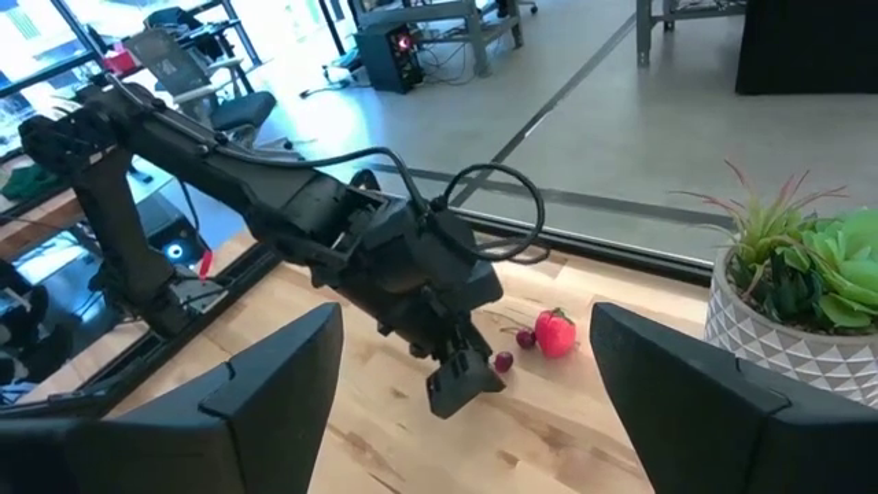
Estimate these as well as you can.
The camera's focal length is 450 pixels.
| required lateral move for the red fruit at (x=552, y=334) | Right |
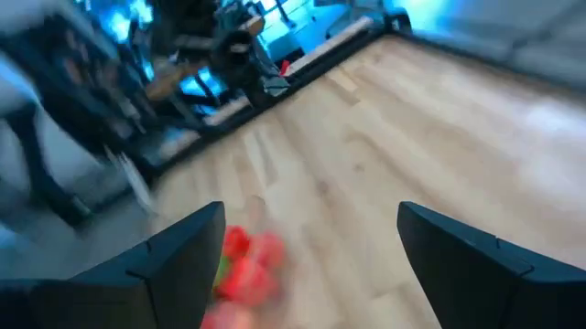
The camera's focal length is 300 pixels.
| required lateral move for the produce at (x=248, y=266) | Left |
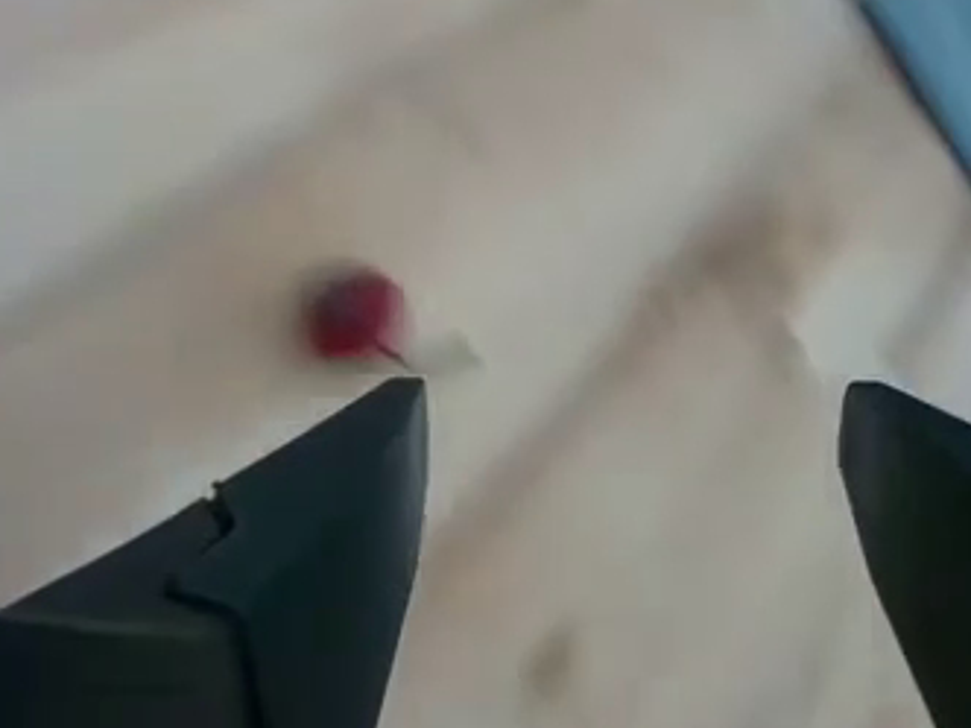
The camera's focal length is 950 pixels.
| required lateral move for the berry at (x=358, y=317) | Left |
